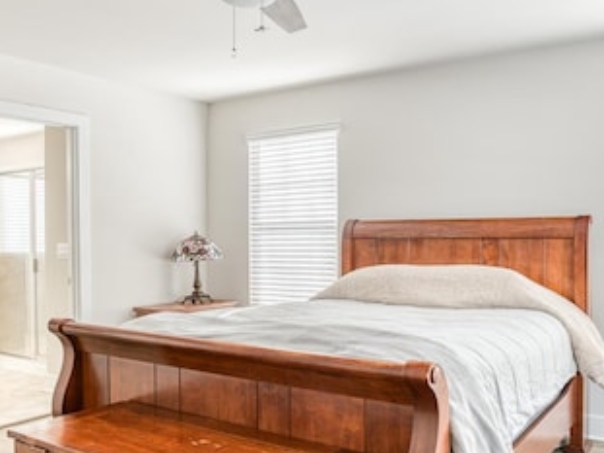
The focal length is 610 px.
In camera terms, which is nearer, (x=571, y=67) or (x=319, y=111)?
(x=571, y=67)

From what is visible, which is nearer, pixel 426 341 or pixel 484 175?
pixel 426 341

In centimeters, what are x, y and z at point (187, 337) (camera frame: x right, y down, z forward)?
(-41, 40, 222)

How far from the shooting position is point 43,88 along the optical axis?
14.1 feet

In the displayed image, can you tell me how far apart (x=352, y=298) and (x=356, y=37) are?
1565mm

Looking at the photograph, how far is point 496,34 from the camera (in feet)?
11.4

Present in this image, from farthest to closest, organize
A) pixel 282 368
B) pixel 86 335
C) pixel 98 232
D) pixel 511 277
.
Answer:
pixel 98 232 > pixel 511 277 > pixel 86 335 > pixel 282 368

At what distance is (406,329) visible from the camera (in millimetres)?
2356

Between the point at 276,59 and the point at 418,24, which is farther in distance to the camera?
the point at 276,59

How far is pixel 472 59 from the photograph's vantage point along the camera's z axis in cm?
393

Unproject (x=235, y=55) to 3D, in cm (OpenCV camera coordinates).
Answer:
(-41, -108, 397)

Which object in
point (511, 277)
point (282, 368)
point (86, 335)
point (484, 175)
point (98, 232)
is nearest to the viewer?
point (282, 368)

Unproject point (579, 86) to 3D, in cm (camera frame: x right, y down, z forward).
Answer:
(167, -84, 354)

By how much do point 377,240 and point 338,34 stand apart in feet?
4.70

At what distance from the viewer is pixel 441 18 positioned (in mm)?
3255

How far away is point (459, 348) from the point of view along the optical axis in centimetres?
201

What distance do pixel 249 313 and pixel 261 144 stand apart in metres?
2.39

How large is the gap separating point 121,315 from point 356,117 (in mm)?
2340

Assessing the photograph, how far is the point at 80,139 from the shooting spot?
4.52 metres

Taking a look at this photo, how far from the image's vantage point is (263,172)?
5.10 metres

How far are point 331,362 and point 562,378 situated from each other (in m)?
1.62

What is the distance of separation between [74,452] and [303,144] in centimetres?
343

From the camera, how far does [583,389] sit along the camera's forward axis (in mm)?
3242
